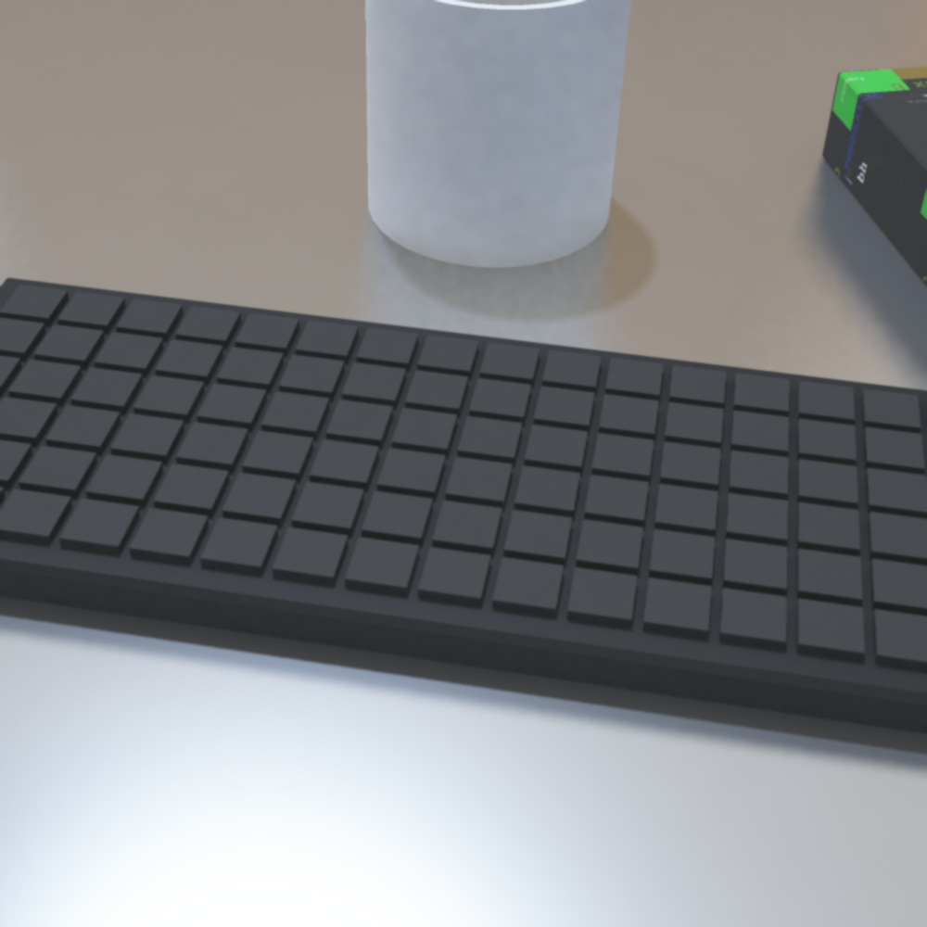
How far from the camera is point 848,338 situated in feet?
1.651

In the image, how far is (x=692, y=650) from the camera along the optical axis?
372 mm

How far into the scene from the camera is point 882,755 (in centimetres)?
36.6

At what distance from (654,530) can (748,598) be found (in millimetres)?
33

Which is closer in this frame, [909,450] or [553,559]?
[553,559]

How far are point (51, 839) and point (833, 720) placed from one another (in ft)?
0.619

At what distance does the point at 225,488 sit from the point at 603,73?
198 millimetres

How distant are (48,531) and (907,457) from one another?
0.778 feet

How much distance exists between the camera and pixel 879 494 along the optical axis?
415mm

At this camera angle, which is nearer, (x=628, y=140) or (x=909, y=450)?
(x=909, y=450)

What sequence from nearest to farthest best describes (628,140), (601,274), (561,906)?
(561,906) < (601,274) < (628,140)

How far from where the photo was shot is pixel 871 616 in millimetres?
382

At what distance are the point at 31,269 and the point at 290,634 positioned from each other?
0.205 meters

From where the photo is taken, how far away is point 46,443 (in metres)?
0.424

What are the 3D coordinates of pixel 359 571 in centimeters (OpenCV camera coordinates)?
(-2.7, 2.8, 38.6)

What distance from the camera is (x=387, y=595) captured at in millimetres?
383

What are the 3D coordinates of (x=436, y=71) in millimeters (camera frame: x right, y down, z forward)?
(-9, -127, 490)

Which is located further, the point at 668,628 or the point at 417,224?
the point at 417,224

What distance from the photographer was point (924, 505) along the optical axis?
16.22 inches

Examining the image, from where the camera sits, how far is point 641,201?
1.871 feet

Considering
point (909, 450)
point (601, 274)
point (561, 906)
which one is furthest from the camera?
point (601, 274)

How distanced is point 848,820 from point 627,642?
0.066 metres

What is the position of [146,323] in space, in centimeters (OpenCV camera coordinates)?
(-9.9, -4.4, 46.9)
